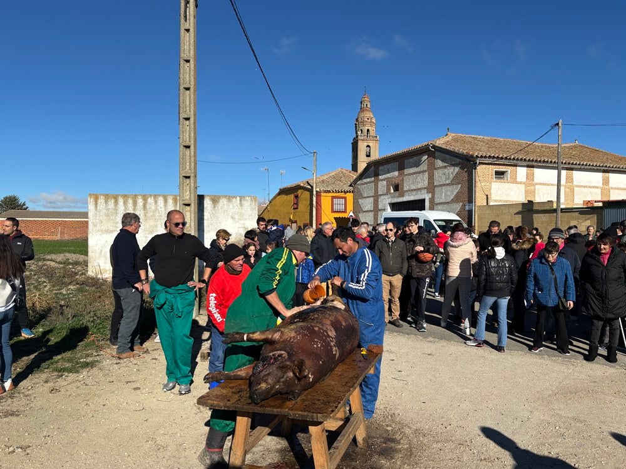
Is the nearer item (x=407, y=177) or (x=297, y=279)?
(x=297, y=279)

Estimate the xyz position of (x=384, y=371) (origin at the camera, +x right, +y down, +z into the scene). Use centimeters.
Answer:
(93, 179, 584)

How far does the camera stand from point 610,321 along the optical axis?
6352 mm

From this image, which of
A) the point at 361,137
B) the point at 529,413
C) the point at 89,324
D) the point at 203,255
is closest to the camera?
the point at 529,413

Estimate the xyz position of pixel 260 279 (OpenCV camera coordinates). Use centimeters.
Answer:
(-43, 37, 364)

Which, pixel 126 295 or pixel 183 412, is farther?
pixel 126 295

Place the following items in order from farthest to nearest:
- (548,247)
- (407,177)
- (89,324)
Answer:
(407,177) > (89,324) > (548,247)

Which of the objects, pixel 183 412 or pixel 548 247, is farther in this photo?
pixel 548 247

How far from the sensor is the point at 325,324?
3449 mm

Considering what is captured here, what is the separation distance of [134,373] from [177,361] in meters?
1.04

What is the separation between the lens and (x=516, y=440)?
13.0 feet

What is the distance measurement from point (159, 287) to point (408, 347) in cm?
392

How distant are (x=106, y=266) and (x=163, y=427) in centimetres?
893

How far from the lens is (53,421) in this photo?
171 inches

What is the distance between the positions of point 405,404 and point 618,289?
12.2 ft

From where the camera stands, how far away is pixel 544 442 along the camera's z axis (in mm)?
3938

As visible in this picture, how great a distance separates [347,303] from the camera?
14.7 feet

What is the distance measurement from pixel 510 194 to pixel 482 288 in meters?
20.3

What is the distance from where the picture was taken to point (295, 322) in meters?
3.44

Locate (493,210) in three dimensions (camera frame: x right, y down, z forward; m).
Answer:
(9.77, -1.30, 24.20)

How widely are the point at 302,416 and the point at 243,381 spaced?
2.22 feet

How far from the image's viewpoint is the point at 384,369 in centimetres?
591

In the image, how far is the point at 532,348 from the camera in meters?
6.76
